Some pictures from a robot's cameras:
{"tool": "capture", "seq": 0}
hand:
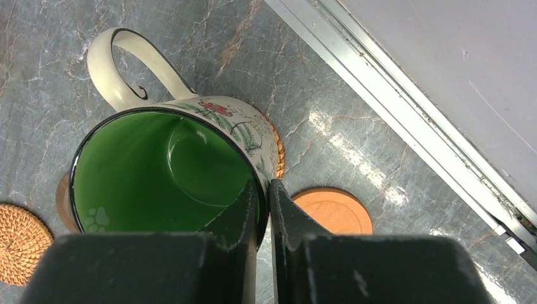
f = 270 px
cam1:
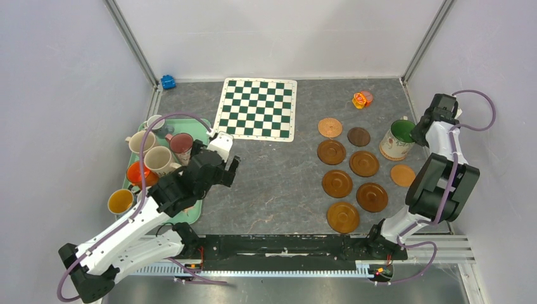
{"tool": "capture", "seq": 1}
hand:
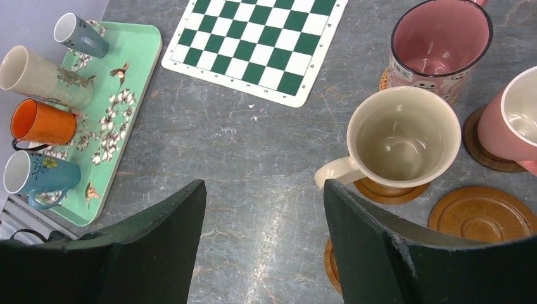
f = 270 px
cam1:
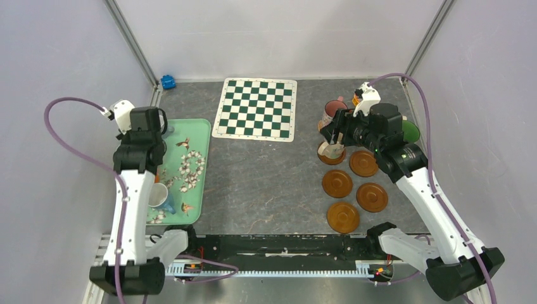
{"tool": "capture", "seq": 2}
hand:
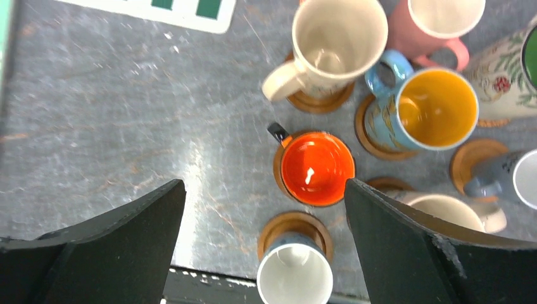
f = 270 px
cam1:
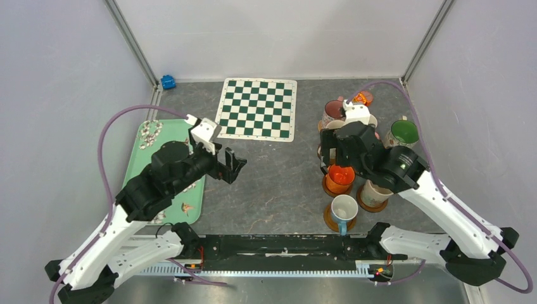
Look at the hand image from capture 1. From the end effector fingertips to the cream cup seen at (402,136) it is 27.2cm.
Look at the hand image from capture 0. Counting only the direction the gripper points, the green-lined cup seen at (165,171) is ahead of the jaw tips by 3.3cm.
